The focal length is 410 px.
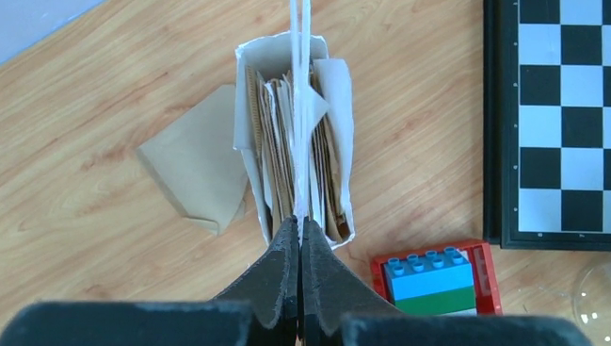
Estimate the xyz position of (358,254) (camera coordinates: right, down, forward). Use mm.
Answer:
(49, 76, 380)

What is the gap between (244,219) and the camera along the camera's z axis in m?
0.384

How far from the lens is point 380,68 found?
1.280ft

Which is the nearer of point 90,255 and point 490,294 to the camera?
point 490,294

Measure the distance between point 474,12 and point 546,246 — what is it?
22.6cm

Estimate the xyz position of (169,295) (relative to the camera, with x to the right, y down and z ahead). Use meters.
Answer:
(-0.128, 0.116, 0.381)

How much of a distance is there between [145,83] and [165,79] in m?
0.020

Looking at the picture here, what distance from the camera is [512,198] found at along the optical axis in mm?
344

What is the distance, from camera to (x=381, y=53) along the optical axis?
39.1 centimetres

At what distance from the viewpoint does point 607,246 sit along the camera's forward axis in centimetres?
33.9

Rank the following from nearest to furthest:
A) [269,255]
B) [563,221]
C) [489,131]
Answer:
[269,255] → [563,221] → [489,131]

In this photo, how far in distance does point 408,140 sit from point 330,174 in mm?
154

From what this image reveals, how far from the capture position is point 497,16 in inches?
14.20

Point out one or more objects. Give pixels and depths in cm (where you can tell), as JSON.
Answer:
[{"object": "loose brown filter", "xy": [195, 161], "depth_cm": 38.6}, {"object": "white coffee filter", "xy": [301, 90]}]

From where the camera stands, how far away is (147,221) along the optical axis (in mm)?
386

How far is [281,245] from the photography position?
4.44 inches

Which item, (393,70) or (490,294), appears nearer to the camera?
(490,294)

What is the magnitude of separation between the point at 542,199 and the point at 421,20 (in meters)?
0.198
